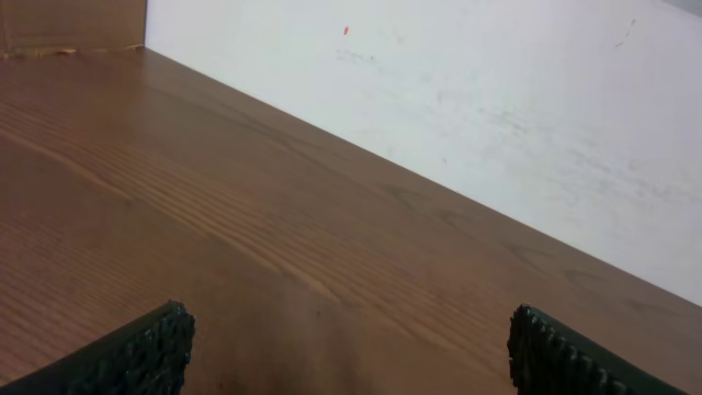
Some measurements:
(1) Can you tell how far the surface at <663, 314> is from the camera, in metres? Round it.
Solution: 0.53 metres
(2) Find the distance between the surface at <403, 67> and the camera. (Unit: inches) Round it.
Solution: 21 inches
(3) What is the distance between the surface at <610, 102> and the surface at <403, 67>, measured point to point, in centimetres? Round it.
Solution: 29 centimetres
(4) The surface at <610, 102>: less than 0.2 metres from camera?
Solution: nope
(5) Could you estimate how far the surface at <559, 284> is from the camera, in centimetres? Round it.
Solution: 49 centimetres
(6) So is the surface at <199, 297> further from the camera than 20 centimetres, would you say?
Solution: yep
